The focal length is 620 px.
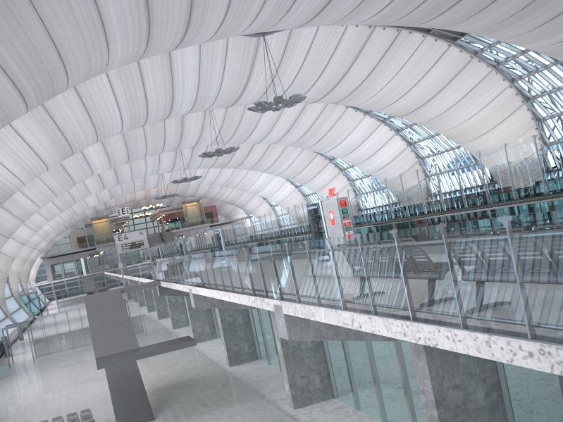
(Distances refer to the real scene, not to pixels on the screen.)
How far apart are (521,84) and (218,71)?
79.5 feet

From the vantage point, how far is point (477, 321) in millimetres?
5935

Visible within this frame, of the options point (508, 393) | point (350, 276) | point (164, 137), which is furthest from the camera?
point (164, 137)

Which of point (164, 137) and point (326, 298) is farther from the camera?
point (164, 137)

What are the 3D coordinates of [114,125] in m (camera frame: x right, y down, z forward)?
(-12.14, -6.19, 45.11)

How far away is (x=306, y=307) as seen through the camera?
10.4 metres

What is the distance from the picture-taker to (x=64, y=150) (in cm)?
4390

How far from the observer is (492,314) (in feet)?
18.7

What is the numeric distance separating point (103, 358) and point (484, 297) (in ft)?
63.7

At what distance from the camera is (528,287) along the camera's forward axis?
5.18 meters

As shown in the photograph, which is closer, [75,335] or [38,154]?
[38,154]

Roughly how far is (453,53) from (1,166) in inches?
1318

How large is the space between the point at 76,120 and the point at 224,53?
35.9ft

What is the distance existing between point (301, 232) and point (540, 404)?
16.8 metres

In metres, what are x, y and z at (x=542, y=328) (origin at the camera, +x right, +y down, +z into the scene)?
(2.11, 0.95, 5.12)

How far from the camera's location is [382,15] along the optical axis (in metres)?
35.3

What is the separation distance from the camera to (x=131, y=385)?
1034 inches

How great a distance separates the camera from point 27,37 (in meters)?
23.6

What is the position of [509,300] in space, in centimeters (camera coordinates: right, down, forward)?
(196, 77, 544)

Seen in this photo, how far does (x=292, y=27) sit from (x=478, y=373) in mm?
26603

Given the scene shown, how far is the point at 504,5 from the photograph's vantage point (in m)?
34.7

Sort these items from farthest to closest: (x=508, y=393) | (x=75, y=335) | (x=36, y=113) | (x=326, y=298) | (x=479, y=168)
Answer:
(x=75, y=335)
(x=36, y=113)
(x=479, y=168)
(x=508, y=393)
(x=326, y=298)

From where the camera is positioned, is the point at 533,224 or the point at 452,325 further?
the point at 452,325
